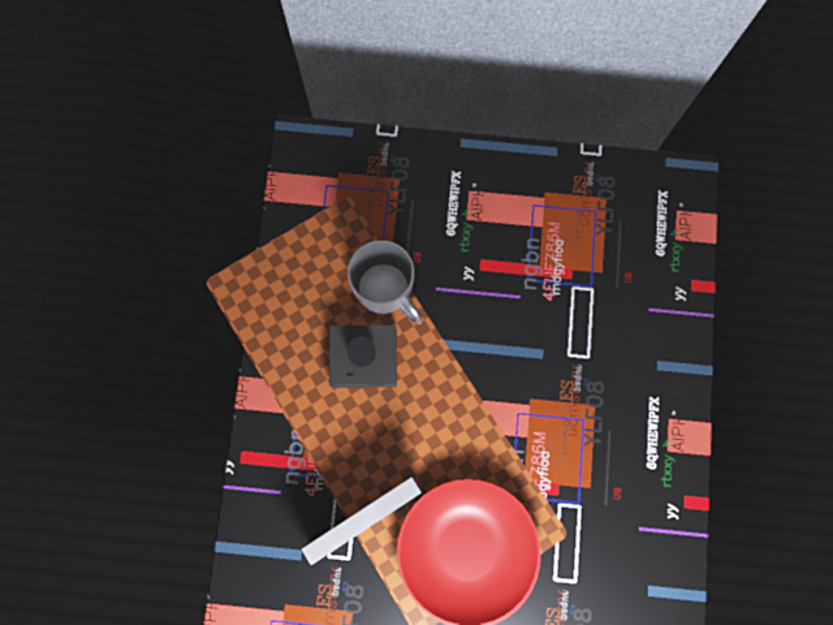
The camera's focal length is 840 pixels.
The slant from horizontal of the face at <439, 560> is 2°.
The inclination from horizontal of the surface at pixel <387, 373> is 0°.
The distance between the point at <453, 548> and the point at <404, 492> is 5.0 inches.
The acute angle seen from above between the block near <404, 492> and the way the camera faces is 56°.
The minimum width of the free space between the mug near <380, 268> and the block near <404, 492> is 7.8 inches.
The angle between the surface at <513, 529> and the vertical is 52°.
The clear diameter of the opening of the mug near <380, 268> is 3.2 inches.
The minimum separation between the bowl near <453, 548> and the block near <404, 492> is 0.2 inches.
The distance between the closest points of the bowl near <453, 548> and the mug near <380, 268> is 8.2 inches.
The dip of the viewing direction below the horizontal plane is 78°.
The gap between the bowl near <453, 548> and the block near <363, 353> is 5.6 inches.
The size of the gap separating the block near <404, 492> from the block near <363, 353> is 4.8 inches.
